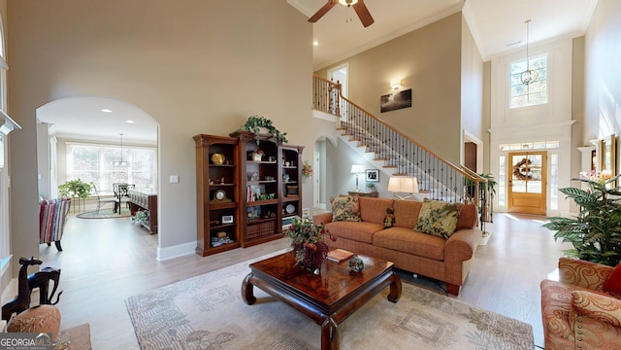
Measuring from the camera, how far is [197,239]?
3.90 metres

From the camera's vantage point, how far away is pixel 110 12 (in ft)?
10.2

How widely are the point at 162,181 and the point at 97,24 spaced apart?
2098mm

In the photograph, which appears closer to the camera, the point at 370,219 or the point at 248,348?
the point at 248,348

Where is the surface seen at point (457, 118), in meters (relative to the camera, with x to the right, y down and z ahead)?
(3.46, -1.34, 5.70)

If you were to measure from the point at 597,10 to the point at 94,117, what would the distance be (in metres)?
11.7

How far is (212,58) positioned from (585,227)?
511 centimetres

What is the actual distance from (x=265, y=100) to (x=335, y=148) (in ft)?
9.91

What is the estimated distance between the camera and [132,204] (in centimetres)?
684

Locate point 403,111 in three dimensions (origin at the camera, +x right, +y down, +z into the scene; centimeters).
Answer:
(257, -176, 671)

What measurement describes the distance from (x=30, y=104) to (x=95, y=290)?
7.10 ft

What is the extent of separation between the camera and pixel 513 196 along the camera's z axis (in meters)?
7.44

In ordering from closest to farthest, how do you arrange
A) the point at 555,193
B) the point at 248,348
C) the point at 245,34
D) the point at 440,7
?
the point at 248,348 → the point at 245,34 → the point at 440,7 → the point at 555,193

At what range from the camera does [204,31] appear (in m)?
3.93

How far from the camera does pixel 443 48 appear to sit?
588 centimetres

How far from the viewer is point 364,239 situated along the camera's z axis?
3.25m

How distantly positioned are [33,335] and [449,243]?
314cm

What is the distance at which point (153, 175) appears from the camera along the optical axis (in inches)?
398

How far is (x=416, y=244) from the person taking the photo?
2771 mm

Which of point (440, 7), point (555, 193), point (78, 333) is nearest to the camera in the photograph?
point (78, 333)

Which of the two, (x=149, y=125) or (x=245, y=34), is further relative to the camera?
(x=149, y=125)

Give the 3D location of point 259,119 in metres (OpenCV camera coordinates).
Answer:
(-0.89, -0.98, 4.24)

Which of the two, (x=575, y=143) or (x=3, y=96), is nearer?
(x=3, y=96)
